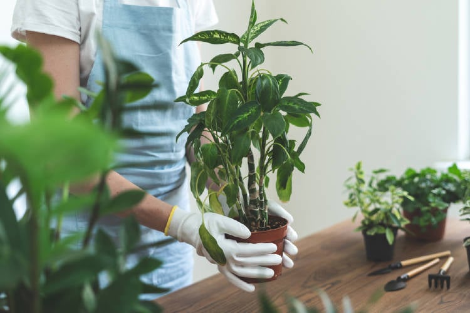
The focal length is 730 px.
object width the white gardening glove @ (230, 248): 0.1 m
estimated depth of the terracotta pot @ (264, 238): 1.4 m
